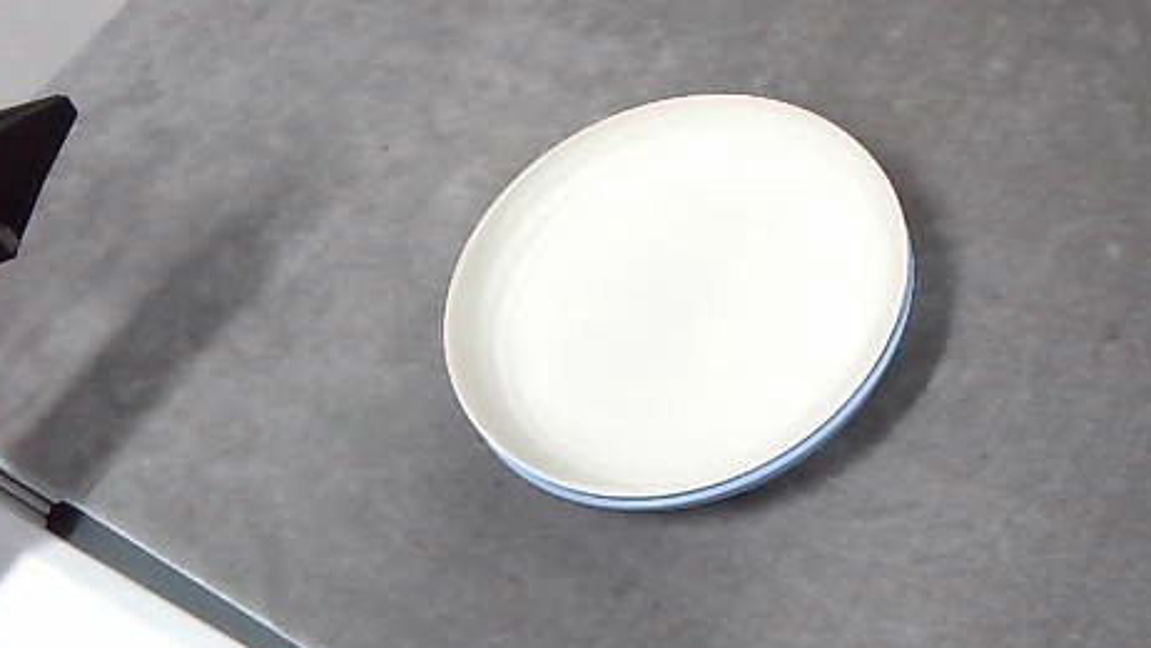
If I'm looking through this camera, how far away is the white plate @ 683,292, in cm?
Roughly 50.0 centimeters
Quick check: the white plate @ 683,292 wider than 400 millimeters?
No
